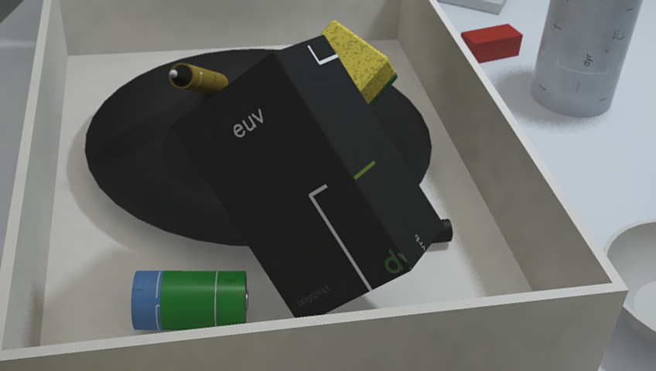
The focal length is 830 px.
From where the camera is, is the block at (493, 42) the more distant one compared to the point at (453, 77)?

yes

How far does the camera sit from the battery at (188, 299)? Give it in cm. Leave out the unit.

44.8

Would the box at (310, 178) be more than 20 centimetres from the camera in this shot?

yes

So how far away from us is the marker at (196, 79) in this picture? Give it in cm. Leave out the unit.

56.7

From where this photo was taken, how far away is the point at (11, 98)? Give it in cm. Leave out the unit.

65.2

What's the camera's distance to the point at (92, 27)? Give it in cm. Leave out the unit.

69.0

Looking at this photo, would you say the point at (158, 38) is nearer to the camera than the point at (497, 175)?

no

